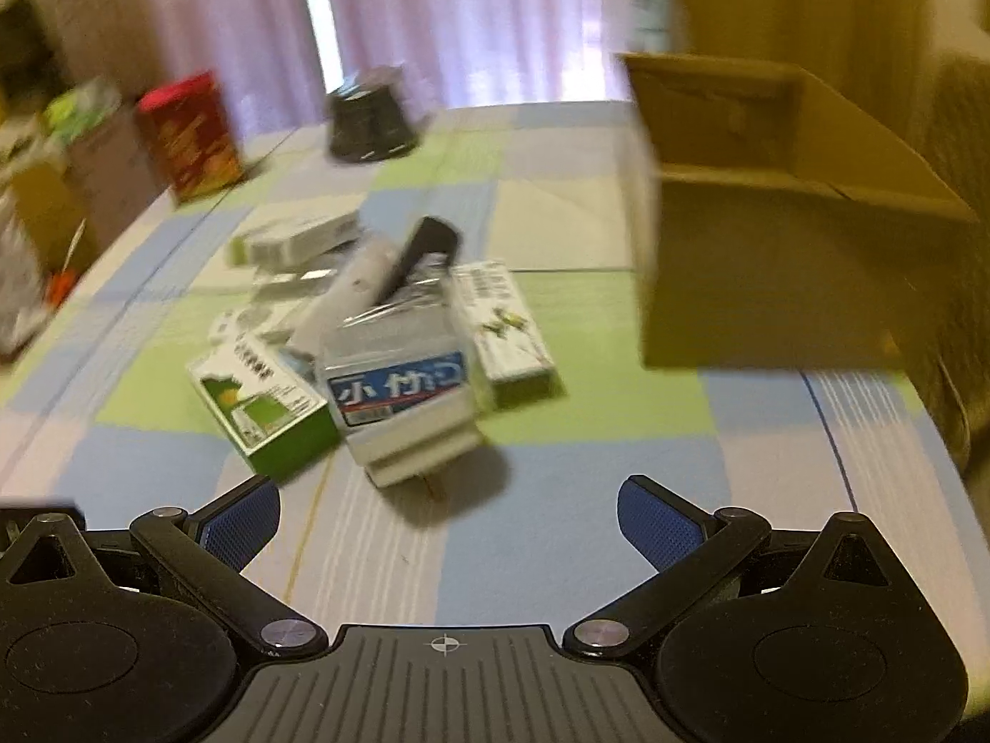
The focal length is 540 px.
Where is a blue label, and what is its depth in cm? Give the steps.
Pixel: (368, 397)
Edge pixels: (336, 404), (465, 375)
Size in the image = √((465 - 336)² + (404 - 375)²) = 132 px
Physical size ≈ 7.3 cm
Distance from the camera = focal length · physical size / size in the image = 540 · 7.3 / 132 = 29.9 cm
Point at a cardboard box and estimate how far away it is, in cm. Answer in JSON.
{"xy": [808, 242], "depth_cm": 23.1}
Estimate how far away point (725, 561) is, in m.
0.069
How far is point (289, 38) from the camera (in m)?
1.408
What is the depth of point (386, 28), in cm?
139.7
